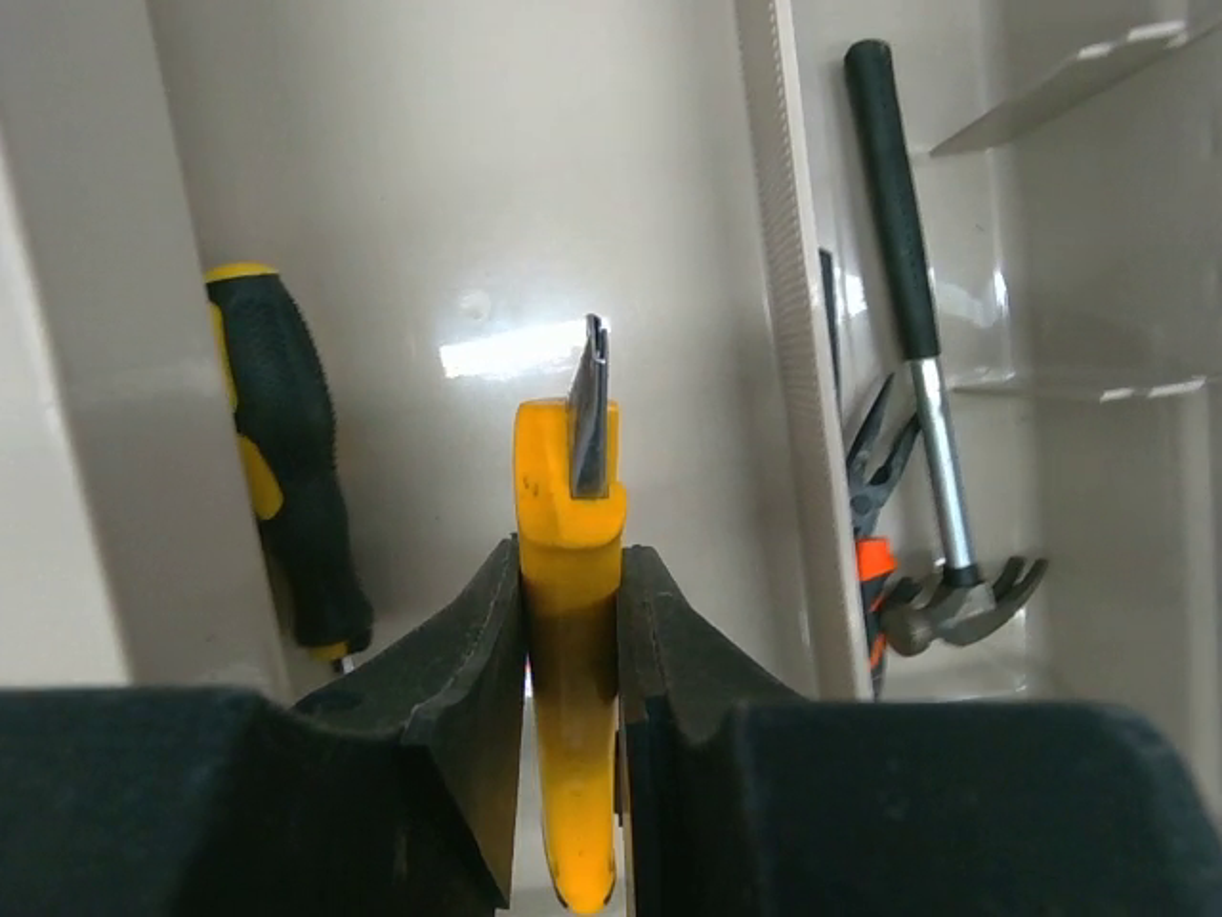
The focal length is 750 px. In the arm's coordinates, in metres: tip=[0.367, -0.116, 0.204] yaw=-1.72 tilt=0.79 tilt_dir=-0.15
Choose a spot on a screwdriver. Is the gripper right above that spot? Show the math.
Screwdriver: at (273, 367)
Where the gripper would land: (584, 561)
Gap right in the image ≈ -0.076 m
Gap up in the image ≈ 0.040 m
Image right, in the arm's axes = (cos(yaw), sin(yaw)) = (cos(-1.72), sin(-1.72)) = (-0.149, -0.989)
Image up, in the arm's axes = (-sin(yaw), cos(yaw)) = (0.989, -0.149)
Move = gap right * image right + gap up * image up = -0.076 * (-0.149, -0.989) + 0.040 * (0.989, -0.149) = (0.051, 0.069) m
Goal = tip + move = (0.367, -0.116) + (0.051, 0.069) = (0.418, -0.047) m
Distance to move = sqrt(0.051^2 + 0.069^2) = 0.086 m
Lined up (within 0.02 m)? 0.086 >= 0.02, so no
